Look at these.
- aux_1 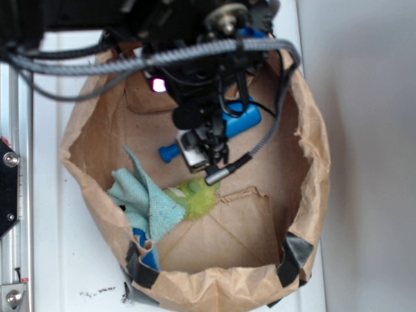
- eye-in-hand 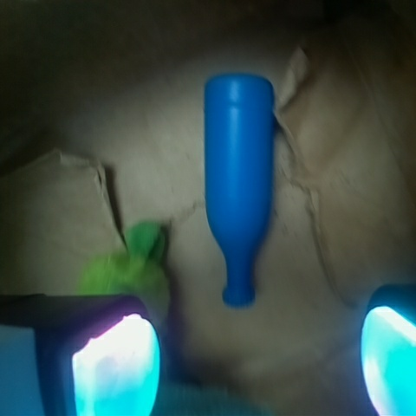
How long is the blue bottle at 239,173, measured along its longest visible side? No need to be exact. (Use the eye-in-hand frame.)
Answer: 11 centimetres.
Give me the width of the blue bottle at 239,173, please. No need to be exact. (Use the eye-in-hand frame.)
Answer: 3 centimetres.
